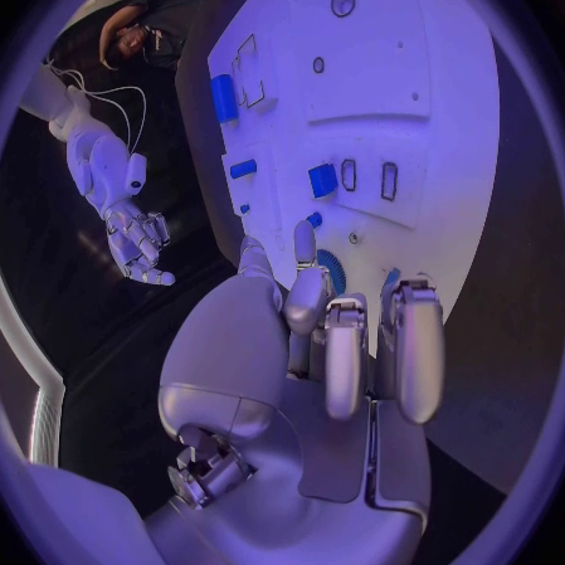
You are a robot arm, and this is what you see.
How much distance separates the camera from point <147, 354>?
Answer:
819 mm.
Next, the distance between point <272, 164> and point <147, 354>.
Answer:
1111 mm.
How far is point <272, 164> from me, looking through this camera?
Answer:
209 mm.
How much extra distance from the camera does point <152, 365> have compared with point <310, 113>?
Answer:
663 mm.
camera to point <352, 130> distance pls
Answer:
117 mm.
